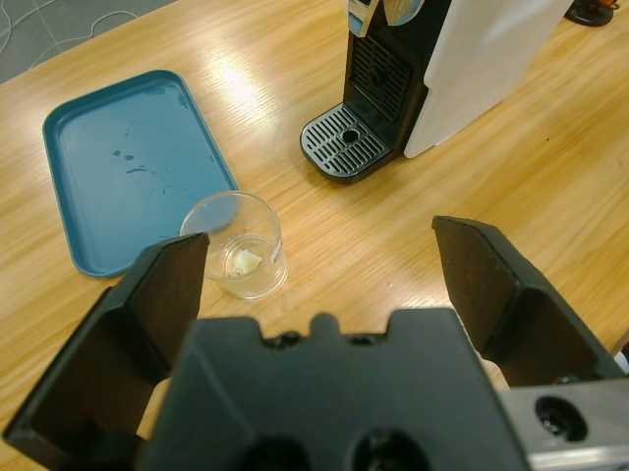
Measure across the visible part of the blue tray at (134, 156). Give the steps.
Real size ≈ 17.4 cm
Edges: (58, 205), (208, 130)
Apparent size = √((208 - 58)² + (205 - 130)²) = 168 px
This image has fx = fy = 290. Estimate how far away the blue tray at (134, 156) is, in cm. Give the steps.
Distance from the camera = focal length · real size / apparent size = 290 · 17.4 / 168 = 30.0 cm
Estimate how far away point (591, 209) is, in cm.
32.0
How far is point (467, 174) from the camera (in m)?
0.332
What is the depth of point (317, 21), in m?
0.412
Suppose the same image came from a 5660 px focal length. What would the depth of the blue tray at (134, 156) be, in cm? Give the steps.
Distance from the camera = focal length · real size / apparent size = 5660 · 17.4 / 168 = 586.2 cm
